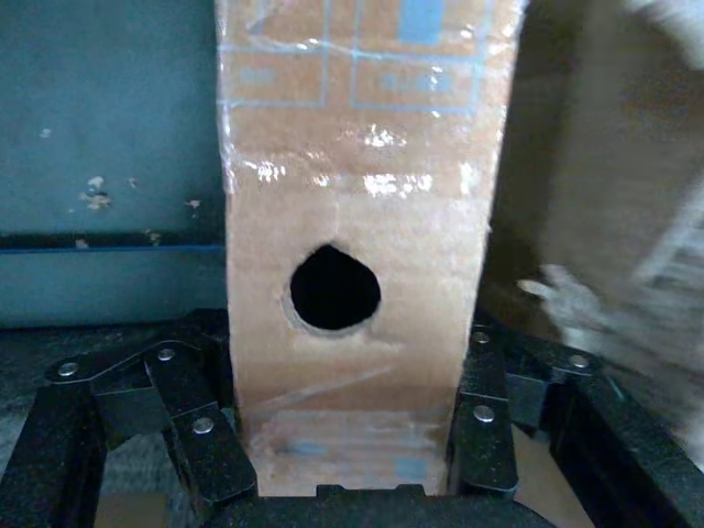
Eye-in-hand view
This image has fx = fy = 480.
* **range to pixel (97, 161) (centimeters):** 22.6
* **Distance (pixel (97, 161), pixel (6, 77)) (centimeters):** 5.3
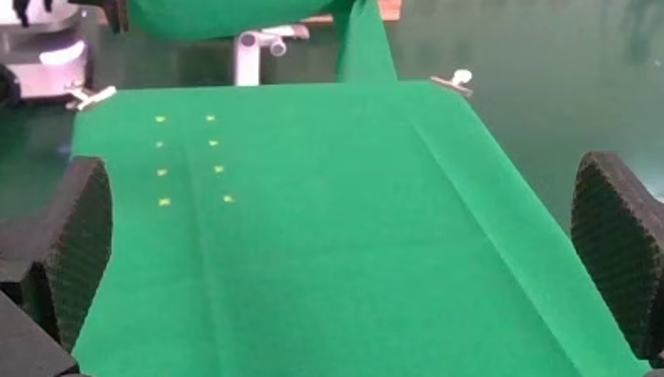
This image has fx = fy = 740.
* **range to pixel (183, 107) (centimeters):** 100.1
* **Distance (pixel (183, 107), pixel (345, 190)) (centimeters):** 27.7
